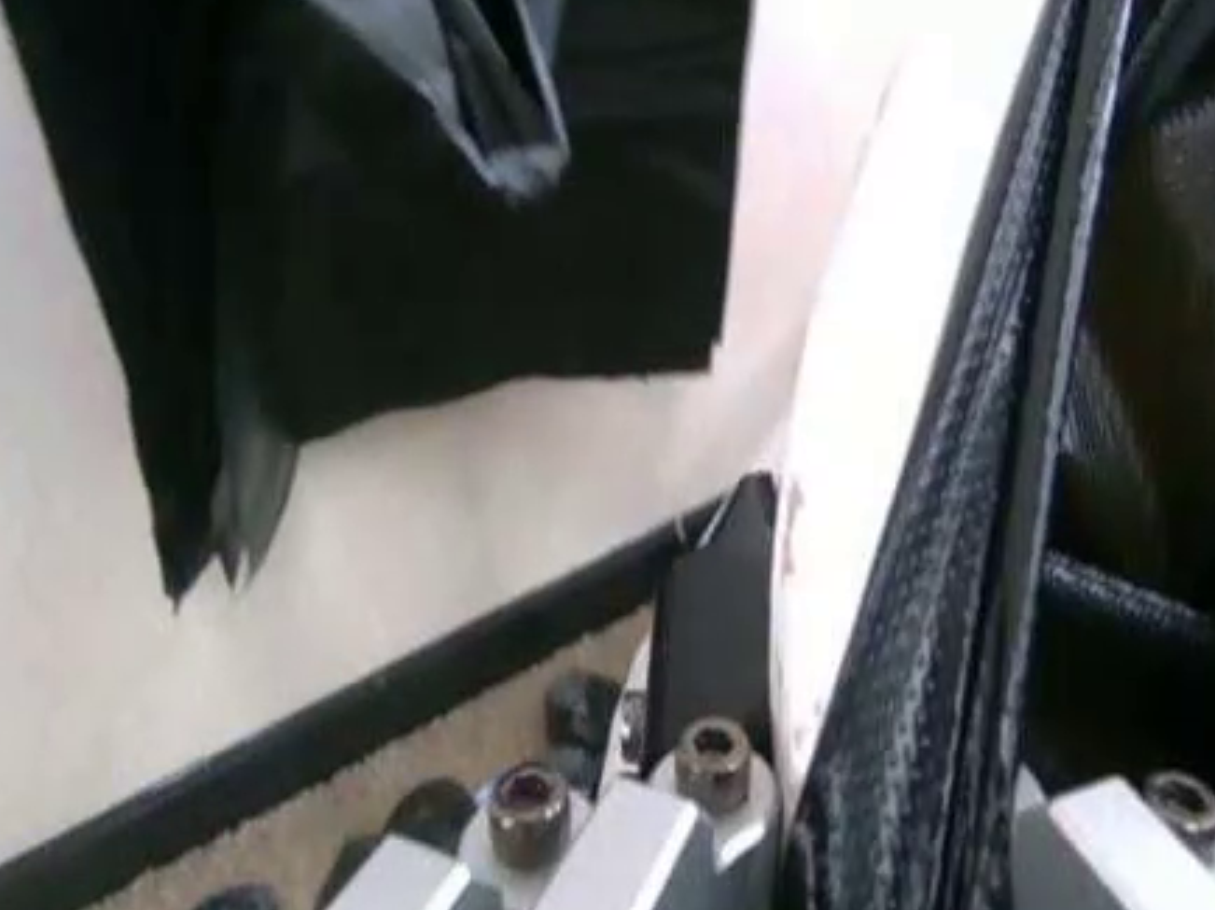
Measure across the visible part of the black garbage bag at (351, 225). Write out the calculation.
Actual span: about 27.6 cm
Opposite edges: (74, 225), (729, 225)
Span in the image = 729 - 74 = 655 px
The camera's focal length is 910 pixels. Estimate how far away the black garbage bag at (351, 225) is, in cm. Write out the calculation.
Depth = focal length * actual span / span in the image = 910 * 27.6 / 655 = 38.3 cm
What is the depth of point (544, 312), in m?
0.460
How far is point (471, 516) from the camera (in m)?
0.554
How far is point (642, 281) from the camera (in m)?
0.466
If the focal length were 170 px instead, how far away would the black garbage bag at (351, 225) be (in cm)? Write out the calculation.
Depth = focal length * actual span / span in the image = 170 * 27.6 / 655 = 7.2 cm
